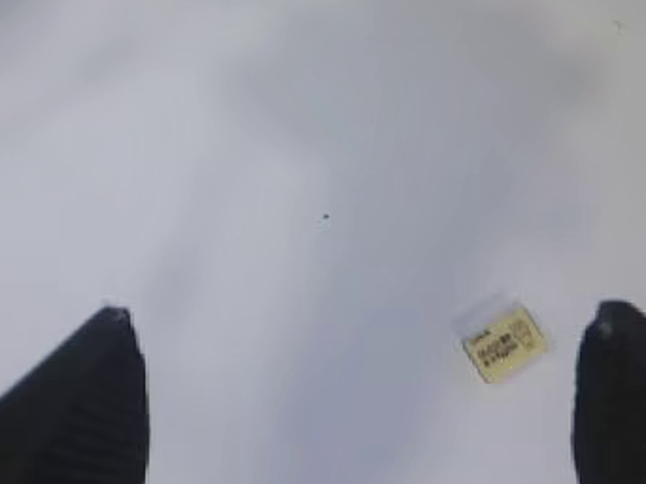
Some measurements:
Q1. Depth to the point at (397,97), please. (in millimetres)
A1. About 456 millimeters.

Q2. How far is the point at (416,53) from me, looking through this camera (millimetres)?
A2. About 459 millimeters.

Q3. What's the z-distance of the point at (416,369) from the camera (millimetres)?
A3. About 436 millimeters.

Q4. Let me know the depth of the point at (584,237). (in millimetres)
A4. About 443 millimeters.

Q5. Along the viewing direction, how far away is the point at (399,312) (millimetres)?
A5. About 440 millimeters.

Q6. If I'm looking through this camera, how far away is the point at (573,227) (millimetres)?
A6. About 443 millimeters.

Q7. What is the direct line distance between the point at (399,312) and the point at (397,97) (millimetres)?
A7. About 106 millimeters.

